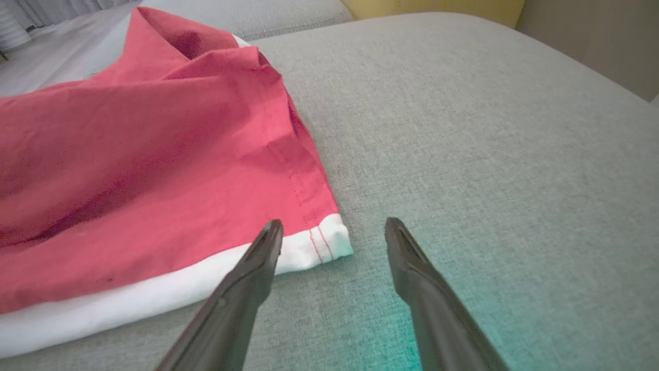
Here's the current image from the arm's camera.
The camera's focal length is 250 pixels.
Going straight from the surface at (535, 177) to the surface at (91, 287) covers 9.3 in.
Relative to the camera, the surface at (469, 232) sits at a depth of 4.9 in.
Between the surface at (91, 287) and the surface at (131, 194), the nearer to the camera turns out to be the surface at (91, 287).
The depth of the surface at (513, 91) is 7.6 in.
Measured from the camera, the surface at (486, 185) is 5.5 in away.
